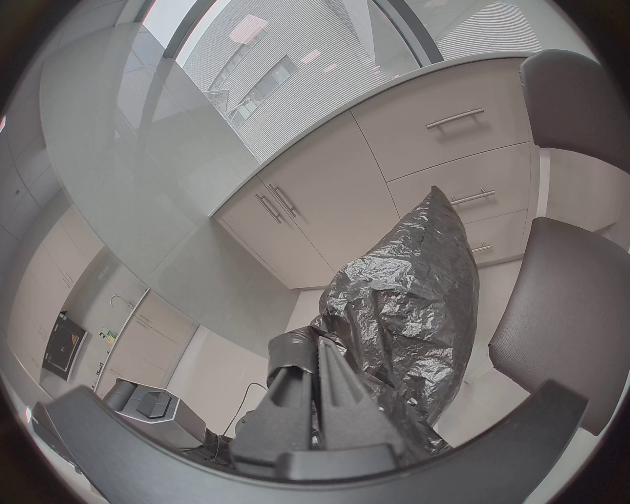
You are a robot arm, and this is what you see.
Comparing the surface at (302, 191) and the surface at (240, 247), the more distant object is the surface at (240, 247).
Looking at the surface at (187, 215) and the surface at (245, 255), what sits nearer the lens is the surface at (187, 215).
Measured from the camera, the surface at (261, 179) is 22 inches away.
